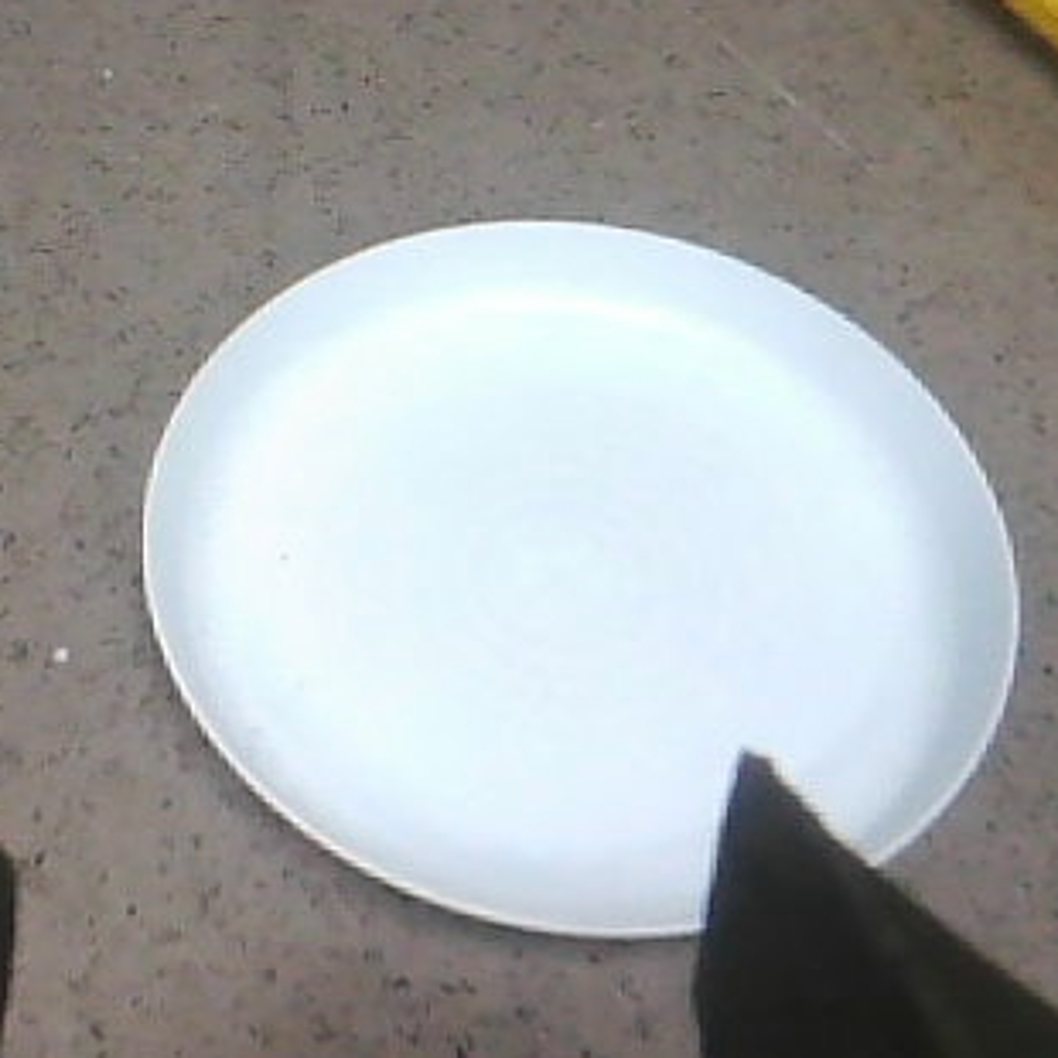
Q1. How far is the plate from where the picture was taken?
A1. 14.7 inches

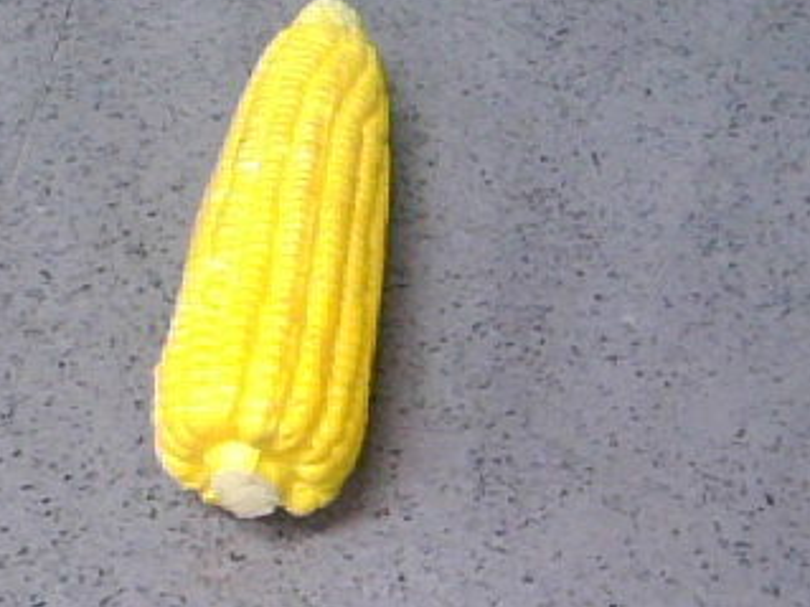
Q2. How far is the corn from where the picture was taken?
A2. 11.3 inches

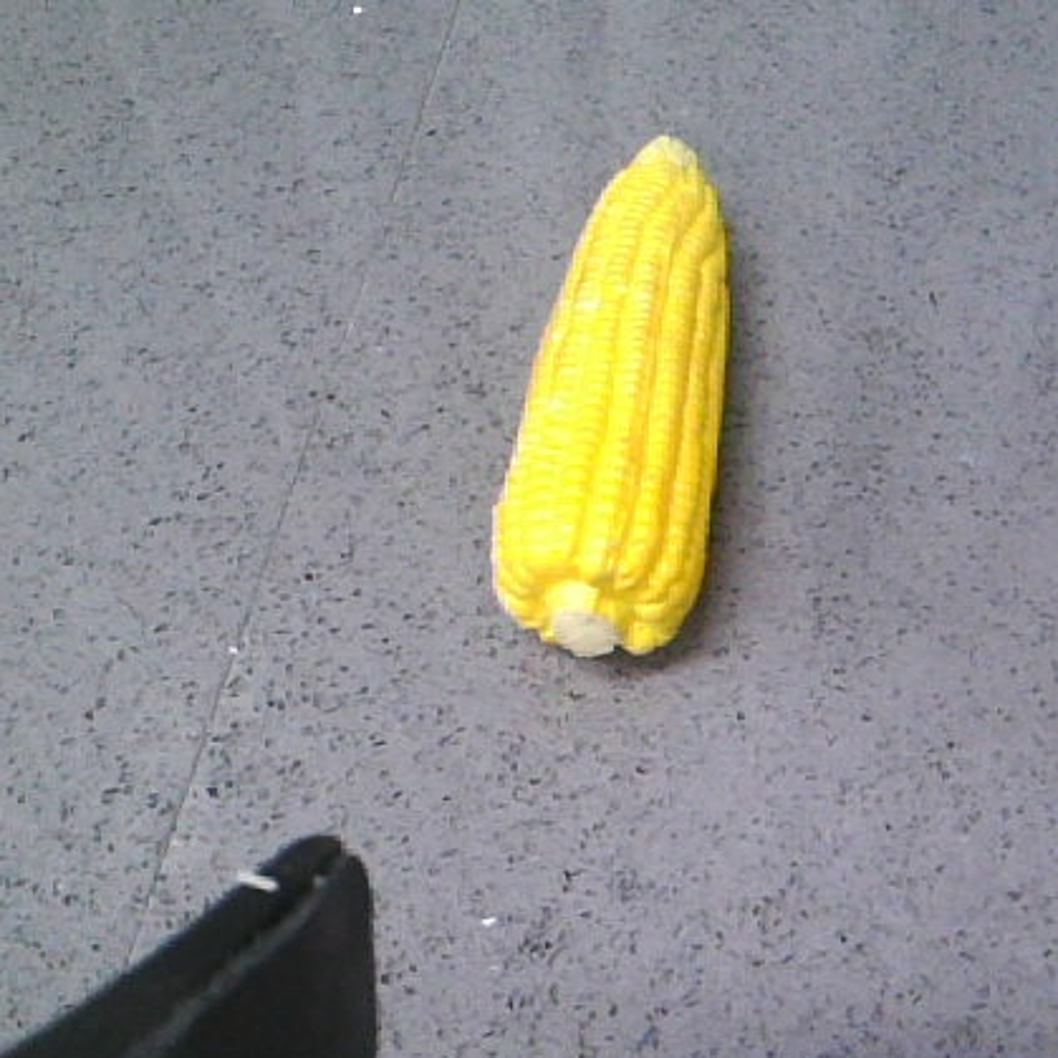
Q3. How far is the corn from where the picture was taken?
A3. 11.1 inches

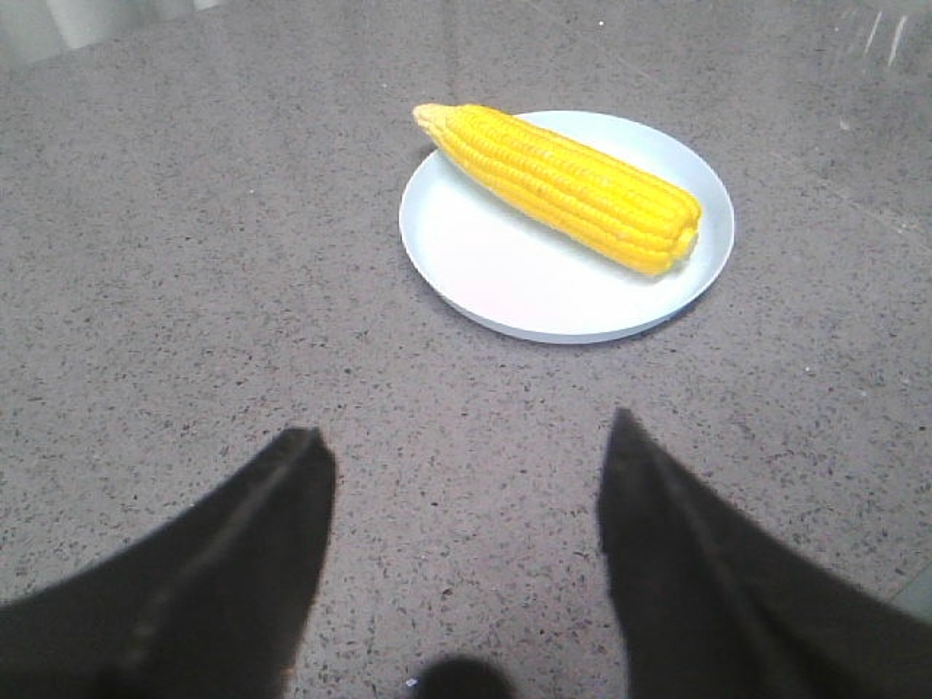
Q4. How far is the corn from where the picture was taken?
A4. 14.2 inches

